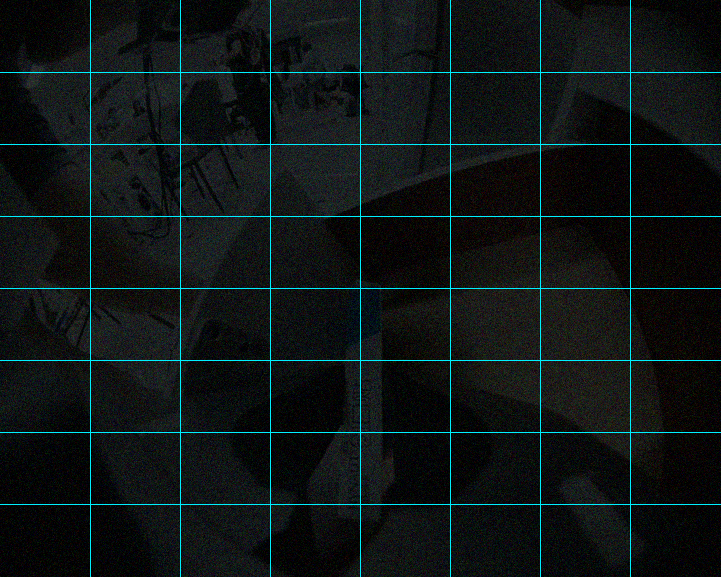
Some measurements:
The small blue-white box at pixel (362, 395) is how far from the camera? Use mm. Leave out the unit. 97
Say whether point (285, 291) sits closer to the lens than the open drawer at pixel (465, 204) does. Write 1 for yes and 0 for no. 1
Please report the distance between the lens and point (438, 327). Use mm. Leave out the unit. 173
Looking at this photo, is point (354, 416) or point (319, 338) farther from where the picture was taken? point (319, 338)
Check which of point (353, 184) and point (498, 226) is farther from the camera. point (353, 184)
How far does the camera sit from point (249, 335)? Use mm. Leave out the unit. 82
